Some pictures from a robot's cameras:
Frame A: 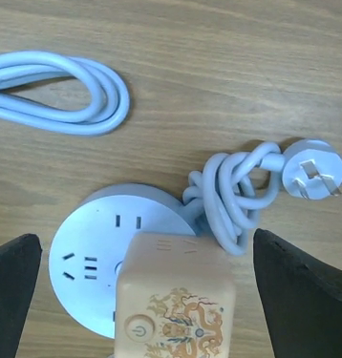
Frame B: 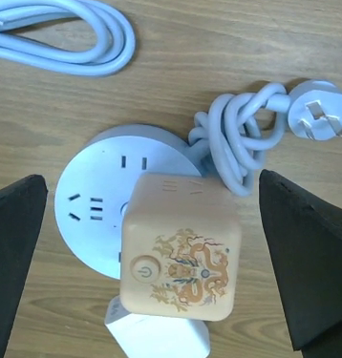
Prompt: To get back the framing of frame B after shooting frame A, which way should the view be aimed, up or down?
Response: down

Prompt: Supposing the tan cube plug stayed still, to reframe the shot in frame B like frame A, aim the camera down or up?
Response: up

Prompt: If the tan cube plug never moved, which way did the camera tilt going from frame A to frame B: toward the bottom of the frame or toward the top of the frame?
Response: toward the bottom of the frame

